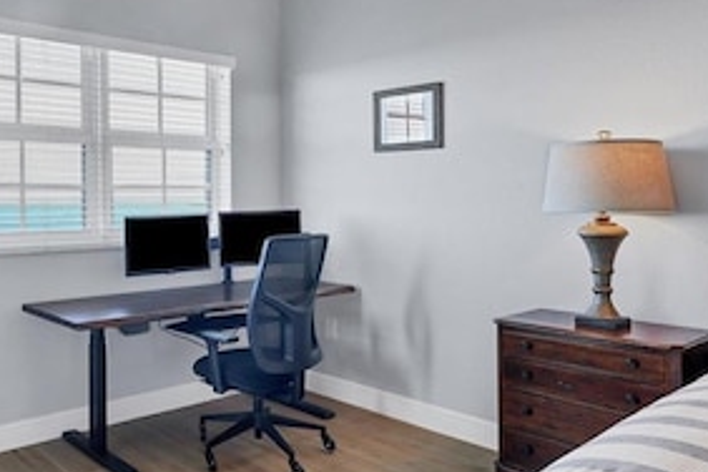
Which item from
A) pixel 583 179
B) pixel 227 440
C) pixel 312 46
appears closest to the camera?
pixel 583 179

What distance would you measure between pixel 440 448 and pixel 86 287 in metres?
1.96

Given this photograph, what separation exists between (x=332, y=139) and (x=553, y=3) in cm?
142

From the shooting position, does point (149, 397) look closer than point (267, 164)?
Yes

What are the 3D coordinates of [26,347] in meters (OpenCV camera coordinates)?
(-1.63, 0.56, 3.10)

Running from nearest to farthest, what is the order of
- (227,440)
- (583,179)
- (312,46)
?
(583,179) < (227,440) < (312,46)

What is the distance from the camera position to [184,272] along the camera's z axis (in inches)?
148

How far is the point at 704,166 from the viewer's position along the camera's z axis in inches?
117

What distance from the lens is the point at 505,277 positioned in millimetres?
3520

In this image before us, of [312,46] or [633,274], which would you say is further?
[312,46]

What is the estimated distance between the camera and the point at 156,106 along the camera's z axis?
3712 mm

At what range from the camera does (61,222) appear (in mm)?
3275

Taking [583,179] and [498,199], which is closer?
[583,179]

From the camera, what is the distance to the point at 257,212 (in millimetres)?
3948

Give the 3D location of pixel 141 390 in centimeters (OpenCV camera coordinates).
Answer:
(-120, 87, 366)

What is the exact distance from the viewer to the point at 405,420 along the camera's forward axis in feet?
12.7

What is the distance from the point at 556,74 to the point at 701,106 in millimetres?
593

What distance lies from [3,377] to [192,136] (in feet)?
5.70

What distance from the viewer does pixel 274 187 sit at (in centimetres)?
447

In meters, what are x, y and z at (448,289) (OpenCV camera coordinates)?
(0.44, 0.27, 3.72)

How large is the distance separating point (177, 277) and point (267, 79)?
146 centimetres

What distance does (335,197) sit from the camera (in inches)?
165

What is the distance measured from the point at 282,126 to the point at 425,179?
3.79 ft
